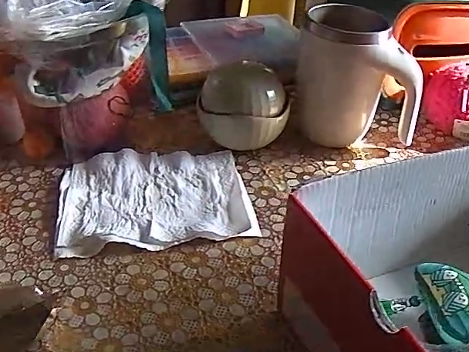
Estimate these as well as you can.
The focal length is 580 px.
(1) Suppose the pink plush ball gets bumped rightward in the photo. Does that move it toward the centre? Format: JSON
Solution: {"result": "no"}
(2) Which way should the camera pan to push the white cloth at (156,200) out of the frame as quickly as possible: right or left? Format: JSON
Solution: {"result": "right"}
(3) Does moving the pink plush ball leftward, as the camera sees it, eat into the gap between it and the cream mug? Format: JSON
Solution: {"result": "yes"}
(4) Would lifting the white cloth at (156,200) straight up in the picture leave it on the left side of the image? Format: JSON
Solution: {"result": "yes"}
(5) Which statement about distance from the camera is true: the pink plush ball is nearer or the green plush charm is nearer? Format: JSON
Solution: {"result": "the green plush charm is nearer"}
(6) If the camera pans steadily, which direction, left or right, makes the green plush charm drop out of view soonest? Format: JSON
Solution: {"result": "left"}
